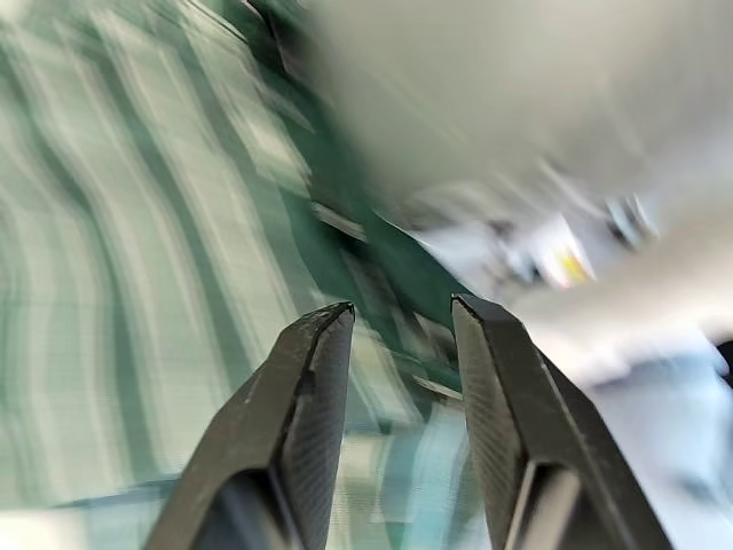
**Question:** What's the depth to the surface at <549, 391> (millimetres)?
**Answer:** 61

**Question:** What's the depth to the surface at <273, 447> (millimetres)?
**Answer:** 57

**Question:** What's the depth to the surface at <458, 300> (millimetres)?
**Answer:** 91

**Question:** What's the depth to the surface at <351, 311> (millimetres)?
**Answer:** 100

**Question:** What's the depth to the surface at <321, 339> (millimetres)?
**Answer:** 74

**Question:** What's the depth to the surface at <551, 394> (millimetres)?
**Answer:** 61

